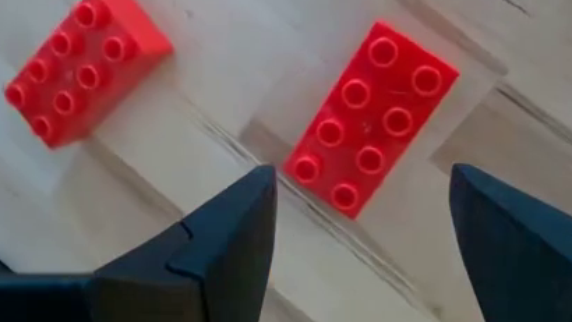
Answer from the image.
What's the end-to-end length of the red block at 103,48?
Approximately 2.5 in

What does the red block at 103,48 measure across?
Approximately 1.4 in

Give me the range from the camera to the red block at 103,48.
Approximately 6.5 in

